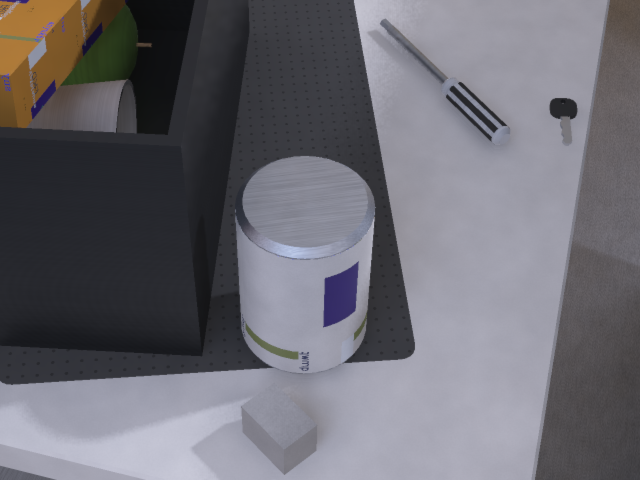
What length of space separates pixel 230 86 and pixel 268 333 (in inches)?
7.55

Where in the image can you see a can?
(304,262)

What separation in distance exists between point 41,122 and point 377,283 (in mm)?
230

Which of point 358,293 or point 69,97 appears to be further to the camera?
point 69,97

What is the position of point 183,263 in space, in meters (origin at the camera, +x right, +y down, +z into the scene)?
(-0.072, 0.012, 0.617)

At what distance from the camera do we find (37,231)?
603 millimetres

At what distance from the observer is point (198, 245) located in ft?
2.087

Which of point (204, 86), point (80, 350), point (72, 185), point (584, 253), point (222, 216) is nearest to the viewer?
point (72, 185)

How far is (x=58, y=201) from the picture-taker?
1.920ft

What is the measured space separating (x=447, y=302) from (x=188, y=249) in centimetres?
18.1

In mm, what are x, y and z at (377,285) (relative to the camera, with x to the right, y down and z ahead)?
(35, 28, 717)

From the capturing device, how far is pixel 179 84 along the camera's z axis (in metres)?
0.581

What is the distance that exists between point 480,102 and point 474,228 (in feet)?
0.343

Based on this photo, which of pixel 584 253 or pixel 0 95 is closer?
pixel 0 95

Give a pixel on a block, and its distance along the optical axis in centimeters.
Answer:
(279, 428), 61.8 centimeters

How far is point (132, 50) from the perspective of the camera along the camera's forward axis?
79.1cm

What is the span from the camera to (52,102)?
722 mm

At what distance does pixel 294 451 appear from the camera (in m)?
0.620

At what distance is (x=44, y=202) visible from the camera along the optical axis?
586 mm
